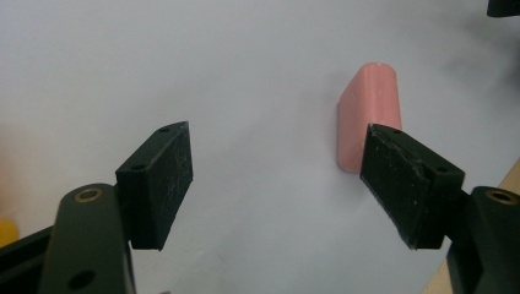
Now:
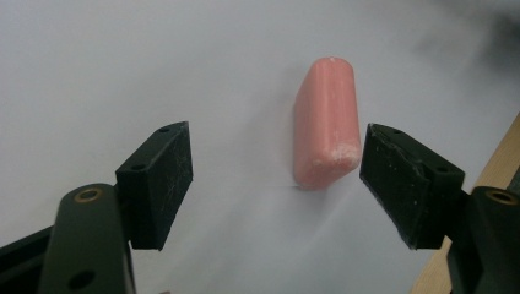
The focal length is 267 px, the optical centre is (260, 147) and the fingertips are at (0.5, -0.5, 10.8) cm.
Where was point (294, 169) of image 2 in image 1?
[338, 156]
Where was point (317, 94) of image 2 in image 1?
[365, 91]
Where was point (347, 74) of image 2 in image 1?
[392, 76]
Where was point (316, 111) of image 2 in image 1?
[364, 104]
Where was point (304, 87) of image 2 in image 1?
[352, 86]
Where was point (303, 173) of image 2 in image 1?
[347, 159]
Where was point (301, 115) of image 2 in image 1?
[347, 109]
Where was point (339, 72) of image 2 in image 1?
[384, 75]
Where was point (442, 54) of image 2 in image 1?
[470, 73]
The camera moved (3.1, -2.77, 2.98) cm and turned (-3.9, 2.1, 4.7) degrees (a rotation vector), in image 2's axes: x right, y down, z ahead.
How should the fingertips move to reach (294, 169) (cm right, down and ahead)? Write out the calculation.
Match in image 1: (338, 156)
Lens distortion: small
Without the rotation = (338, 156) rotated by (3.9, -2.1, -4.7) degrees = (327, 132)
Parallax in y = 132 - 169 = -37 px
Pixels from centre = 132 - 147 = -15 px
Depth = (focal length · move down - pixels from centre · move ahead) / parallax = (267 · (-2.77) - (-15) · 2.98) / (-37) = (-739.59 - (-44.7)) / (-37) = -694.89 / (-37) = 18.8 cm
Right of the camera = (x - centre x) · depth / focal length = (294 - 260) · 18.8 / 267 = 2.4 cm
Down from the camera = (y - centre y) · depth / focal length = (169 - 147) · 18.8 / 267 = 1.5 cm
Offset = (right, down, depth) - fingertips = (2.4, 1.5, 18.8) - (0.5, -0.5, 10.8) = (1.9, 2.0, 8.0) cm
Between the fingers? no
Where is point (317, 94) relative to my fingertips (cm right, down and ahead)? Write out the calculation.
Match in image 1: (365, 91)
Lens distortion: small
Without the rotation = (365, 91) rotated by (3.9, -2.1, -4.7) degrees = (350, 65)
Parallax in x = 350 - 317 = 33 px
Pixels from centre = 350 - 260 = 90 px
Depth = (focal length · move right - pixels from centre · move ahead) / parallax = (267 · 3.1 - 90 · 2.98) / 33 = (827.7 - 268.2) / 33 = 559.5 / 33 = 17.0 cm
Right of the camera = (x - centre x) · depth / focal length = (317 - 260) · 17.0 / 267 = 3.6 cm
Down from the camera = (y - centre y) · depth / focal length = (94 - 147) · 17.0 / 267 = -3.4 cm
Offset = (right, down, depth) - fingertips = (3.6, -3.4, 17.0) - (0.5, -0.5, 10.8) = (3.1, -2.9, 6.2) cm
Between the fingers? no
